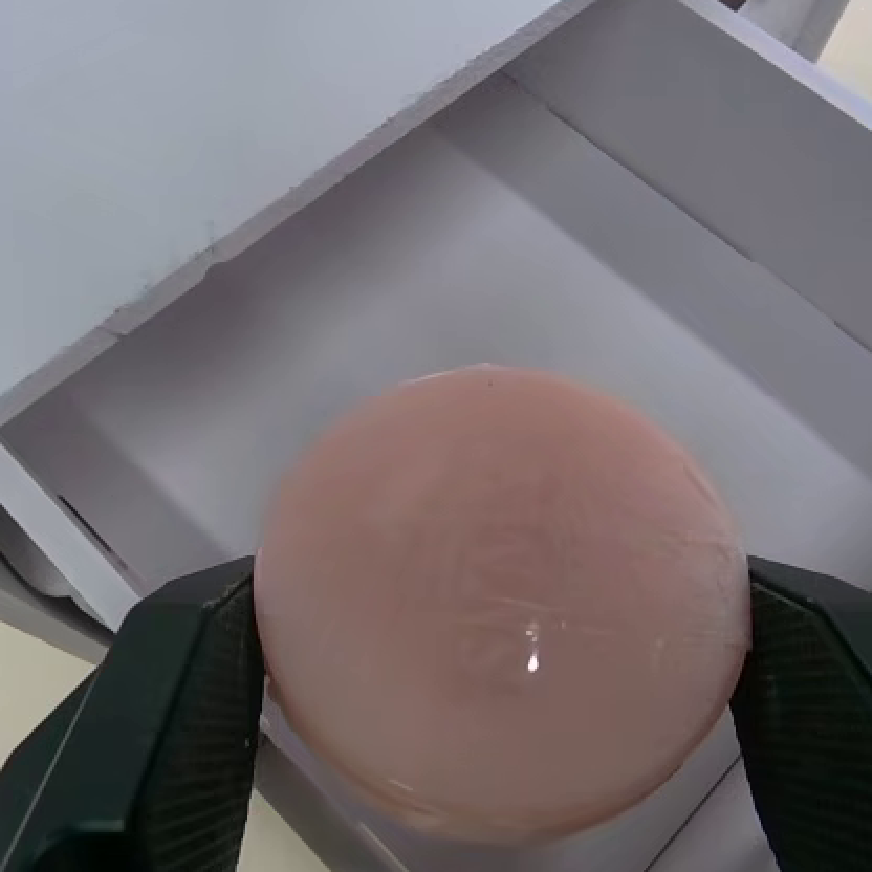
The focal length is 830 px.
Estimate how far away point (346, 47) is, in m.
0.12
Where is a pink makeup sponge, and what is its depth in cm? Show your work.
Location: (499, 592)
Edge pixels: (318, 440), (681, 761)
Size in the image = √((681 - 318)² + (761 - 440)²) = 485 px
Physical size ≈ 5.4 cm
Distance from the camera = focal length · physical size / size in the image = 830 · 5.4 / 485 = 9.2 cm
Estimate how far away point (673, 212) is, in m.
0.17
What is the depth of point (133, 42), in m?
0.12
